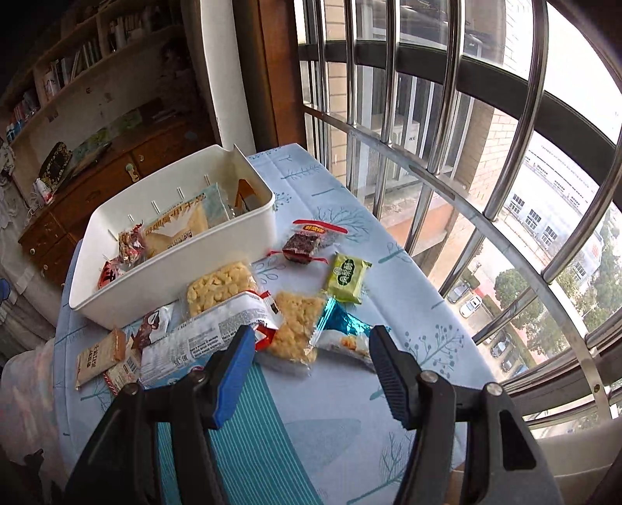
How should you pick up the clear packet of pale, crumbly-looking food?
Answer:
Grip it gently by the edge of its wrapper so the contents don't get crushed.
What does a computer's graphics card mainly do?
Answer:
Renders images for the display
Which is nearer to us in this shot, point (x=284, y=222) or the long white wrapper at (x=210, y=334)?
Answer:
the long white wrapper at (x=210, y=334)
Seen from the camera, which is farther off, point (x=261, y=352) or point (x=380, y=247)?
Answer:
point (x=380, y=247)
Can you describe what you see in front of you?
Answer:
A white bin and an assortment of packaged snacks sit on a light blue patterned tablecloth beside a barred window, with wooden furniture and bookshelves in the background.
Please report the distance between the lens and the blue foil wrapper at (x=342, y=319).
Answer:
0.220 m
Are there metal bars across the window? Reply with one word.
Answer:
Yes
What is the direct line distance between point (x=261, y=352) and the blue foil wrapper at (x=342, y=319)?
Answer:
0.084 m
